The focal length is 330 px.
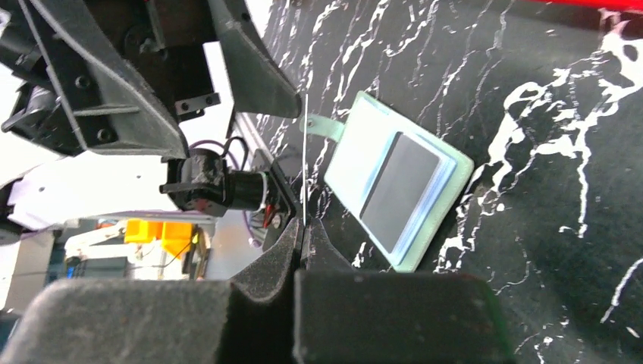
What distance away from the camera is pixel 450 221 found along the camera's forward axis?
226mm

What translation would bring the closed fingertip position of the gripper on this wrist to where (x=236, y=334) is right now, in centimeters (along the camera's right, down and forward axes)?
(-0.2, 0.0, -11.0)

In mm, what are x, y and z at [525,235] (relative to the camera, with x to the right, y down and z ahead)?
(114, 28, 183)

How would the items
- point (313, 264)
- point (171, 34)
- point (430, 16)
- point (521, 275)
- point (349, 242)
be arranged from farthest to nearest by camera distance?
1. point (349, 242)
2. point (430, 16)
3. point (171, 34)
4. point (521, 275)
5. point (313, 264)

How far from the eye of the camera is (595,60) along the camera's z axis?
0.163 metres

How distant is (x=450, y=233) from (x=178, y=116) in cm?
20.6

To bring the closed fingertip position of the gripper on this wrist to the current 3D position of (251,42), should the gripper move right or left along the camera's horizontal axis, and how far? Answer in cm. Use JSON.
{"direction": "left", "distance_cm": 3.8}

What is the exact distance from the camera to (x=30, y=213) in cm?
41.5

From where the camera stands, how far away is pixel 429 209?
232mm

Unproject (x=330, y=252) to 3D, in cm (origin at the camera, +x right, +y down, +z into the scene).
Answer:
(0.3, 2.0, 9.7)

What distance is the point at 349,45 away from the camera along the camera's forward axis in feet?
1.198

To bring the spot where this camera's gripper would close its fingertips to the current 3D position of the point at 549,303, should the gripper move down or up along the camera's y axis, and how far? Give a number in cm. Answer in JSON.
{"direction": "down", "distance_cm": 4.4}

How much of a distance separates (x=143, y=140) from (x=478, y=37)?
221mm

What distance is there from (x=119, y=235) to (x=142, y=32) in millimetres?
1359

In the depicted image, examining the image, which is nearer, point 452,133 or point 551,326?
point 551,326

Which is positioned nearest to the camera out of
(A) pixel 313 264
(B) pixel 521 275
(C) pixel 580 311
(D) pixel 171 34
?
(A) pixel 313 264

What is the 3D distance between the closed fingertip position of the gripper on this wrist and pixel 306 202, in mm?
261

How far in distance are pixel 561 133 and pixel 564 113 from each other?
1.1 cm

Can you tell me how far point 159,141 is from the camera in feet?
0.538

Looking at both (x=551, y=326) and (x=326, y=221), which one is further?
(x=326, y=221)

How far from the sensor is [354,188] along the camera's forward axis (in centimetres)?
31.4

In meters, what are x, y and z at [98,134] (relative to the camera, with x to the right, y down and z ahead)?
(-0.129, -0.029, 0.189)

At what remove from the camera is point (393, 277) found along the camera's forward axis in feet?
0.109

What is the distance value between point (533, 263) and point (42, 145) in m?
0.399

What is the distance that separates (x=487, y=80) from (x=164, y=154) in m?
0.201

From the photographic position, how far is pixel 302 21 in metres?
0.487

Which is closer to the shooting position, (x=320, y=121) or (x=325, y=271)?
(x=325, y=271)
